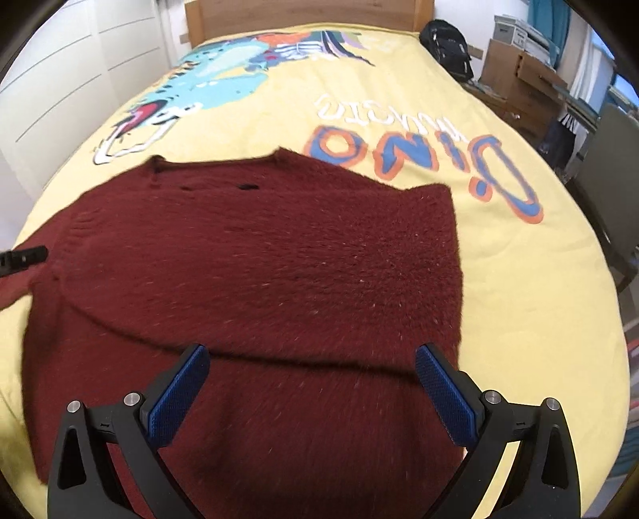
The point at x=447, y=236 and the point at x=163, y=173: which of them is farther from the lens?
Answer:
the point at x=163, y=173
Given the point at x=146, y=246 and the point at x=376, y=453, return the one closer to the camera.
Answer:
the point at x=376, y=453
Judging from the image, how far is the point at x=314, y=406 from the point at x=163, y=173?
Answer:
30.8 cm
